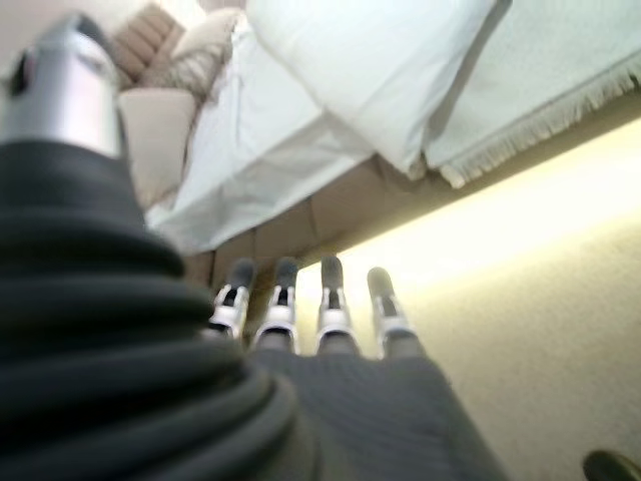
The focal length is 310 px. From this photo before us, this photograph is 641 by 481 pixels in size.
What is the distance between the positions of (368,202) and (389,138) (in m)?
0.162

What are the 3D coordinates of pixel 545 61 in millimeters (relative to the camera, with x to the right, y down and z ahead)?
(394, -251, 513)

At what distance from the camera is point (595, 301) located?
0.560m

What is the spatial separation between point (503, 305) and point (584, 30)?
47.9cm

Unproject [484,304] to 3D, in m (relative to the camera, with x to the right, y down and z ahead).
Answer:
(0.382, 0.173, 0.654)

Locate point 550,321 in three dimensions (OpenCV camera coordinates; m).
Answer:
(0.457, 0.184, 0.580)

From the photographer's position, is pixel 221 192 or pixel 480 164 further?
pixel 221 192

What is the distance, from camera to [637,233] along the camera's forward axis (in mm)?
578

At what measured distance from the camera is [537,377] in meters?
0.547

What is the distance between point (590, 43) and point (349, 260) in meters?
0.567

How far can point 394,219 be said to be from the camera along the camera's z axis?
679 mm

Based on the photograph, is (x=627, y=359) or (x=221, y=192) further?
(x=221, y=192)

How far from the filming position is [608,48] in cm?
47.4

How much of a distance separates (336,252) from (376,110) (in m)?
0.329

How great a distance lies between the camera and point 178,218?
925 millimetres

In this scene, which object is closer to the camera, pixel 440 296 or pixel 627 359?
pixel 627 359

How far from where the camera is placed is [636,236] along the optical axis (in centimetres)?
57.6

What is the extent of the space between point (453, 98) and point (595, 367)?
49.6 centimetres

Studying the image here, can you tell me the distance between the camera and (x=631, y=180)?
602 mm

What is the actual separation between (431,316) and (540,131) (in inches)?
16.04

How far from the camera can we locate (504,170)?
0.589 meters
